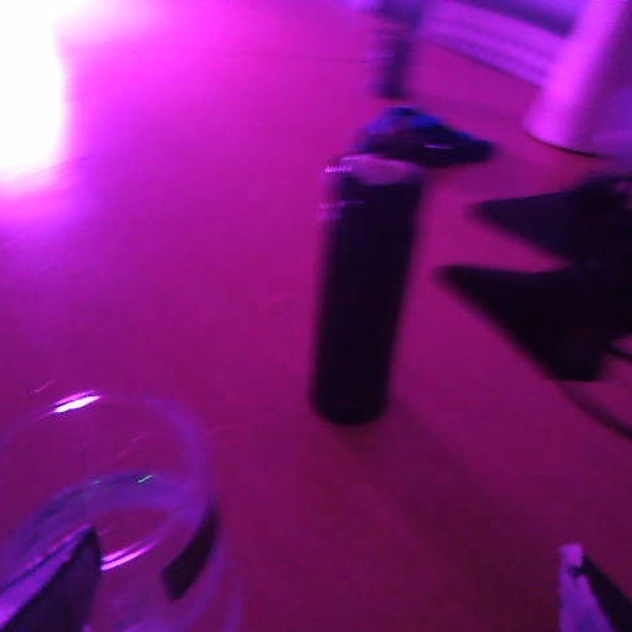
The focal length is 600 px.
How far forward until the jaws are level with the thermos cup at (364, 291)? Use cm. 29.2 centimetres
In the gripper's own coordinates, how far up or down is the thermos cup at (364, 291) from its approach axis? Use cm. down 9.9 centimetres
